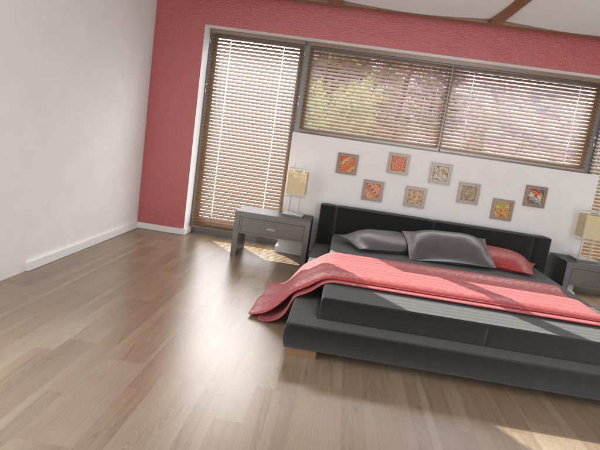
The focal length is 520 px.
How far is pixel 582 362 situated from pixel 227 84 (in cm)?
401

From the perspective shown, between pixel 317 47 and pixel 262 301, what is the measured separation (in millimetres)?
2872

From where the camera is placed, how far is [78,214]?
13.7ft

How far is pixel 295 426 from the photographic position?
2128mm

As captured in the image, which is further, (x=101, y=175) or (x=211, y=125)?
(x=211, y=125)

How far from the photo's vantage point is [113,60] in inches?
172

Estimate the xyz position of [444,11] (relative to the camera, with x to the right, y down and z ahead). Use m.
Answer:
(1.20, -1.77, 4.30)

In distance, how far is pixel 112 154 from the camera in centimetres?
461

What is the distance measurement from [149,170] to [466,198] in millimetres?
3167

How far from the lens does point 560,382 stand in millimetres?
2672

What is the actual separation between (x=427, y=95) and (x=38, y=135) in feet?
11.6

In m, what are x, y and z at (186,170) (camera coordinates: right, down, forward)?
(-1.15, -0.55, 5.29)

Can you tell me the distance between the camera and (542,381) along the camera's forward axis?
2.68 m

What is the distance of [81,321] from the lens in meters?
2.87

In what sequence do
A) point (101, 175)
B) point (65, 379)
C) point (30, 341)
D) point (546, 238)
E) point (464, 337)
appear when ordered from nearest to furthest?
point (65, 379) → point (30, 341) → point (464, 337) → point (101, 175) → point (546, 238)

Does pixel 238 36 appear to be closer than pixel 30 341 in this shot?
No

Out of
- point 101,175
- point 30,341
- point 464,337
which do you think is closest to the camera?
point 30,341

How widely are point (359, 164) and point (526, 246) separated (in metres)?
1.72

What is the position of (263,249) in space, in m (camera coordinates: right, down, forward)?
(-0.36, 0.25, 5.23)

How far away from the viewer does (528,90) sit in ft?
16.7

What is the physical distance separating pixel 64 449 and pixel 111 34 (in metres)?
3.47

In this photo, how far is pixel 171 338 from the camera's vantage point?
9.21 feet

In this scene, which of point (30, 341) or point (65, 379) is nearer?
point (65, 379)
